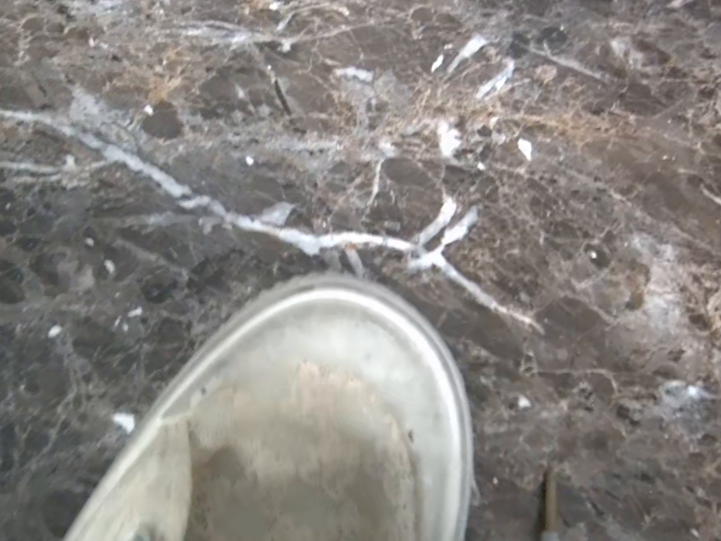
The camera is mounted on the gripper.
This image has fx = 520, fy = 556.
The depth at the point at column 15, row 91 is 8 in.
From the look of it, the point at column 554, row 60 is 10 in from the camera.
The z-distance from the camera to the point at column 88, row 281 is 7 in.
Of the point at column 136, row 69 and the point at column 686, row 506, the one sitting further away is the point at column 136, row 69.
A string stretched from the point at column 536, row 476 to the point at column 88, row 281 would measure 7 in.
